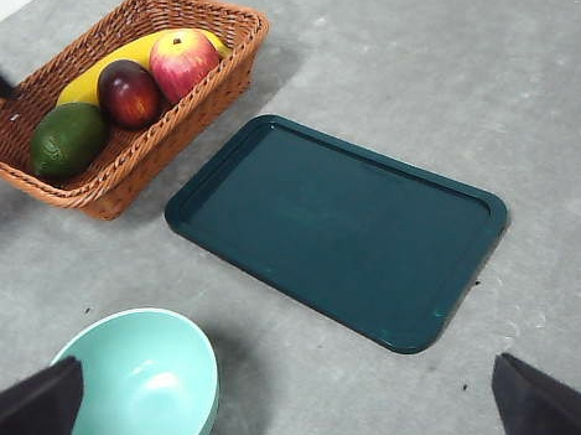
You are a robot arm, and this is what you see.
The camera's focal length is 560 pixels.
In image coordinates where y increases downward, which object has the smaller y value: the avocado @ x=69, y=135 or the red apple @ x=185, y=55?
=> the red apple
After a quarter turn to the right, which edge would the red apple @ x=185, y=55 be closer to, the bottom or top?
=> top
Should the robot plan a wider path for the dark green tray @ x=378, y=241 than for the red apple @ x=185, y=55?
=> yes
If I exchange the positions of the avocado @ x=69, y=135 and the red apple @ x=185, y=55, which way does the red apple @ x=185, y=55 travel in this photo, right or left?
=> left
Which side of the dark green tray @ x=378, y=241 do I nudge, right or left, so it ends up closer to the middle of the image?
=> right
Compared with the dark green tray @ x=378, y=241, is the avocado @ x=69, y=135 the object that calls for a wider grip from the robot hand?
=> no
